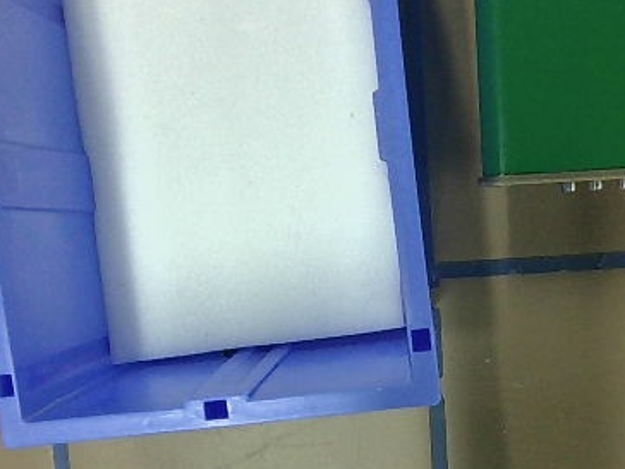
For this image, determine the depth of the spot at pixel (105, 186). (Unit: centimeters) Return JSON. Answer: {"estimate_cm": 47.0}
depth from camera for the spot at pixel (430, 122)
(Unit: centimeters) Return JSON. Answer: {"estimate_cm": 47.9}
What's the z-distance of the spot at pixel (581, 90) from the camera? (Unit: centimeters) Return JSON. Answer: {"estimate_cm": 39.8}
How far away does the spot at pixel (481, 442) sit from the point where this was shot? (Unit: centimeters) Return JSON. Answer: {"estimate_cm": 48.1}
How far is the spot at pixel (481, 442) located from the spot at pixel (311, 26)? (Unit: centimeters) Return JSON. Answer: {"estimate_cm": 26.7}
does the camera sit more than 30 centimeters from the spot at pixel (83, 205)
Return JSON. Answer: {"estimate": true}
